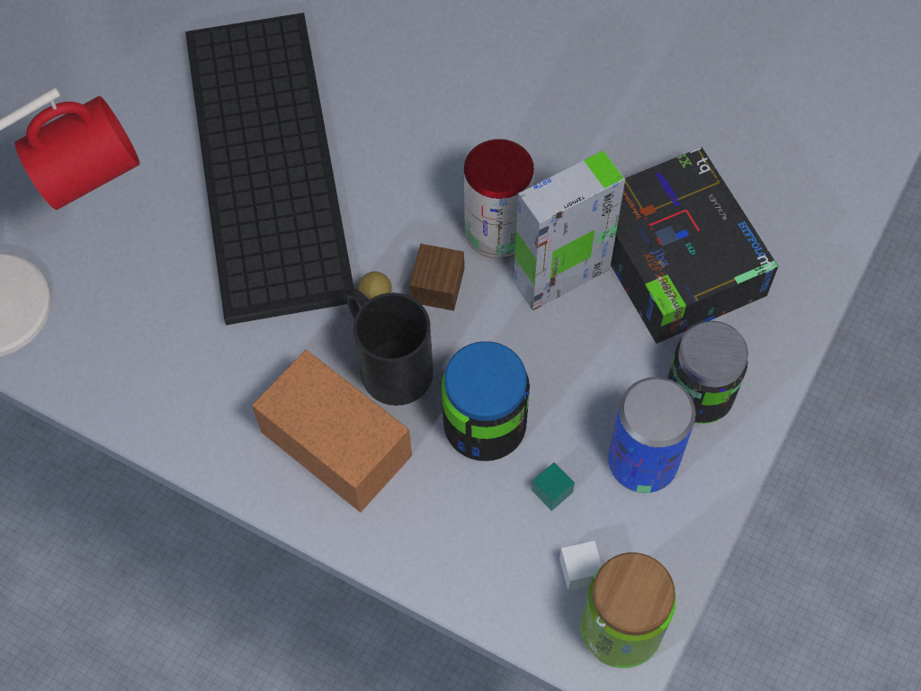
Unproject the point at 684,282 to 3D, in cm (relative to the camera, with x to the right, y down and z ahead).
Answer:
(21.2, -6.0, 136.4)

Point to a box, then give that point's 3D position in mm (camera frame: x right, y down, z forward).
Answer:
(333, 430), at (-114, 76, 1297)

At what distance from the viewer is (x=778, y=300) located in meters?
1.42

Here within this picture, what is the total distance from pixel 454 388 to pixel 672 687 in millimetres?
936

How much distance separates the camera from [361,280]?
1.41 metres

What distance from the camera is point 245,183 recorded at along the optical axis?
1470mm

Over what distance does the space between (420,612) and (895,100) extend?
74.2cm

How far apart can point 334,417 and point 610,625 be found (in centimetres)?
31.5

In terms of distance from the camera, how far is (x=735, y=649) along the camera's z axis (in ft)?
6.75

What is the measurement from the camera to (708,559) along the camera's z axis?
1.31m

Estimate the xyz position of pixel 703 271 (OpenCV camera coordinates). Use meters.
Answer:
(0.231, -0.070, 1.369)

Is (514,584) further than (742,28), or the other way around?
(742,28)

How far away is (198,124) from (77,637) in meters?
0.91

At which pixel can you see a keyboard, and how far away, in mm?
(267, 170), 1480 mm

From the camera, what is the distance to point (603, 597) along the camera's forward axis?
1.17 metres

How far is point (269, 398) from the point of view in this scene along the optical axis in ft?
4.30

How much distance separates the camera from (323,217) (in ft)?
4.76

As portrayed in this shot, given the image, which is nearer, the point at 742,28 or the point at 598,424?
the point at 598,424
